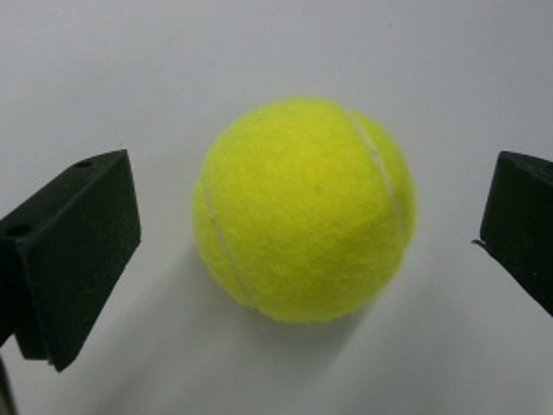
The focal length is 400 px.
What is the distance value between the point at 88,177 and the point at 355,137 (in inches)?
2.46

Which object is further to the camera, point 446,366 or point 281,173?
point 446,366

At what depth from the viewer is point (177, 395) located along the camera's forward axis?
0.127 meters

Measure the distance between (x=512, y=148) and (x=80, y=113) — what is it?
0.651 feet

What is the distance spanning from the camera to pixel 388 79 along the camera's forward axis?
19.7 centimetres

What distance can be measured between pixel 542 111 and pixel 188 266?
0.197 meters

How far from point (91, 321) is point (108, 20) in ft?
0.521

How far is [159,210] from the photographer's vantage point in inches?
5.94

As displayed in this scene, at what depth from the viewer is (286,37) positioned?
197 millimetres

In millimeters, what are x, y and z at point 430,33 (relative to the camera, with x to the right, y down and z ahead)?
(85, -96, 215)

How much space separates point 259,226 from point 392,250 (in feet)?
0.118

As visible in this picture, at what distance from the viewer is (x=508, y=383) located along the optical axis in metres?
0.145

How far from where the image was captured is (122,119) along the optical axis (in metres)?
0.164

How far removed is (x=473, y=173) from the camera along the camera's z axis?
0.594 ft

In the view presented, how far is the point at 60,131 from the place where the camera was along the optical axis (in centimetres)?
15.8

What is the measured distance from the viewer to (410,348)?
0.144 m

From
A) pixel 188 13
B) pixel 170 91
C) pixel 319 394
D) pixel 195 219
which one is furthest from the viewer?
pixel 188 13

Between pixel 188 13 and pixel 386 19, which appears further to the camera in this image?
pixel 386 19

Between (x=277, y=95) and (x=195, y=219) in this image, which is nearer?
(x=195, y=219)

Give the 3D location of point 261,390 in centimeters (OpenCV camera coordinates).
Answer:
(-0.5, 6.1, 13.1)

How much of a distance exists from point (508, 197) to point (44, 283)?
0.093 m

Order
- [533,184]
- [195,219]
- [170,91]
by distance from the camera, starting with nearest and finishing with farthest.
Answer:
[533,184] → [195,219] → [170,91]

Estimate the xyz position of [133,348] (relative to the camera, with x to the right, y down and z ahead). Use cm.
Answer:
(-4.7, 4.6, 13.1)
